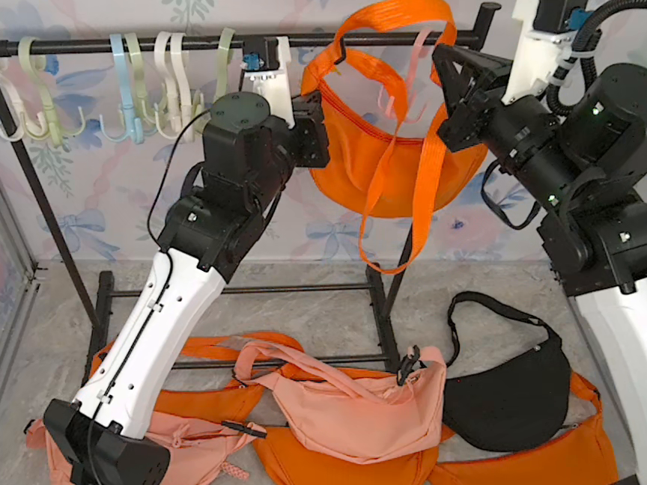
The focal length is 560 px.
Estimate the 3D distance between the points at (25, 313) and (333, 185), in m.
0.743
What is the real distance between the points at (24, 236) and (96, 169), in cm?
25.5
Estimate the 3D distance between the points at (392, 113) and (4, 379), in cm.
84.1
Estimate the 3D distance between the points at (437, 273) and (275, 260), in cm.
35.9
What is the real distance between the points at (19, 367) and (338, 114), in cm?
75.5
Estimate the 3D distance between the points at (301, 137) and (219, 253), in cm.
19.2
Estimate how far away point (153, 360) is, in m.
0.519
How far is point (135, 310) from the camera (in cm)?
53.8
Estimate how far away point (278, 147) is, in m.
0.607
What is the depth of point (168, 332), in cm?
52.5
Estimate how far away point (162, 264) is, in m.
0.543
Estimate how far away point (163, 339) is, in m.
0.522
